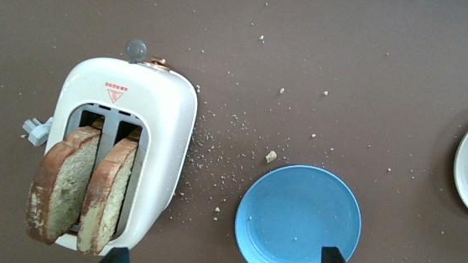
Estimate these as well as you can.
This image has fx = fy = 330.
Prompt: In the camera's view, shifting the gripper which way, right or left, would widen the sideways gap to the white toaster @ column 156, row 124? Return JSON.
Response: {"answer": "right"}

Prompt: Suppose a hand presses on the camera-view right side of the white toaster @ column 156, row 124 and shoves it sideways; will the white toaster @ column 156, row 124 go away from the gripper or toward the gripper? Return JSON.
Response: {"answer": "away from the gripper"}

